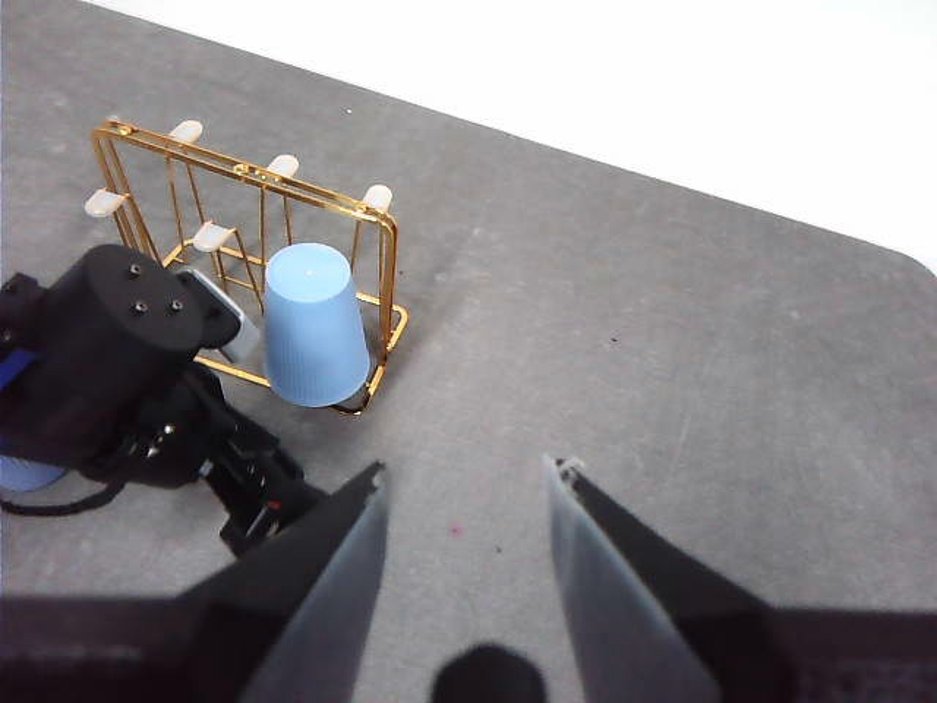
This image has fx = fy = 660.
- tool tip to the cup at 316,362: 0.35 metres
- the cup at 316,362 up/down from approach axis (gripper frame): 0.11 metres down
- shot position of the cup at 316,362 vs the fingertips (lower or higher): higher
